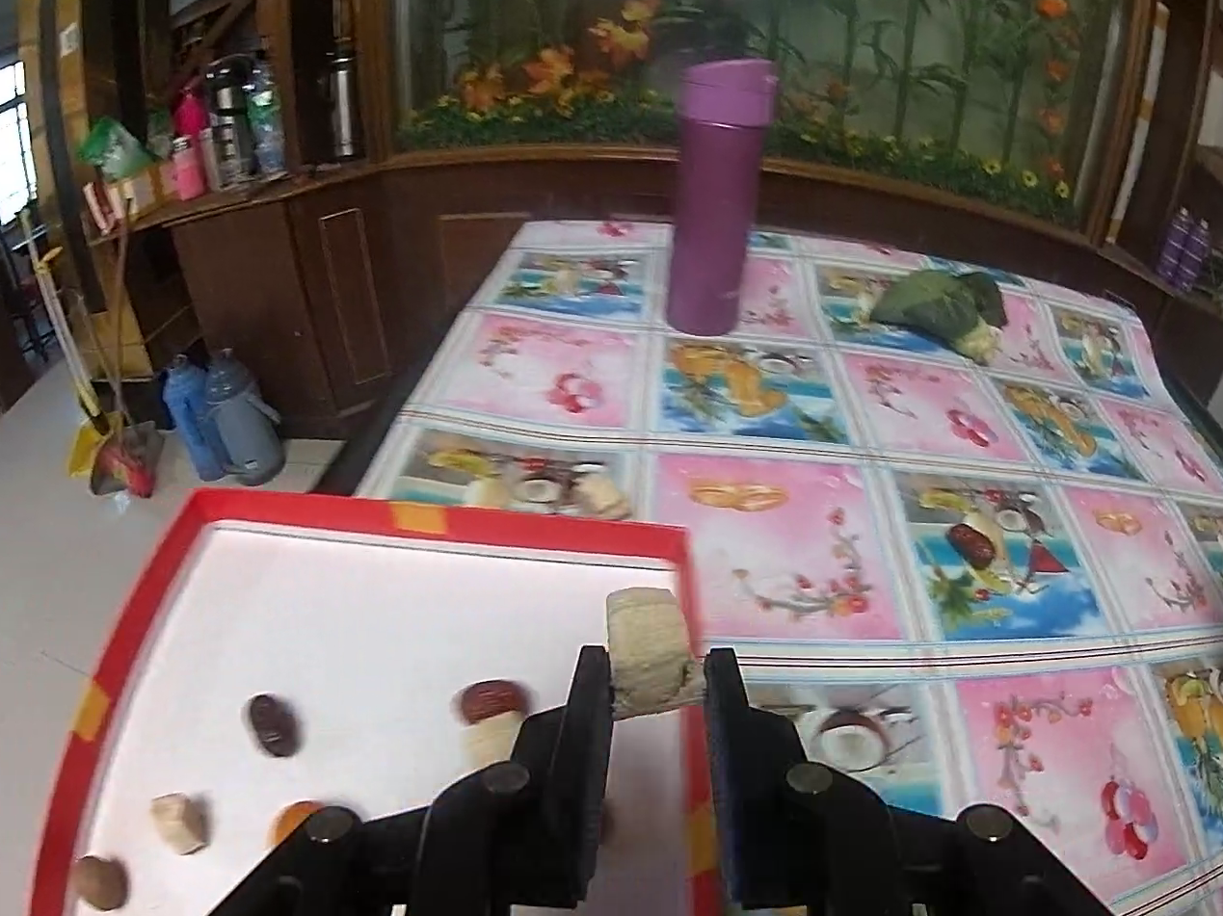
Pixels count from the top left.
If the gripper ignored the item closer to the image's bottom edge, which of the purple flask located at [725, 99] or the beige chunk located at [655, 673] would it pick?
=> the purple flask
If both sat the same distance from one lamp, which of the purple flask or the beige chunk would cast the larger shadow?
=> the purple flask
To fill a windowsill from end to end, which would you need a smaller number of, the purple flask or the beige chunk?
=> the purple flask
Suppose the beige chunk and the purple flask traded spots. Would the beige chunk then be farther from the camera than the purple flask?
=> yes
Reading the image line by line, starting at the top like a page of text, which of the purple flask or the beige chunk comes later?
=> the beige chunk
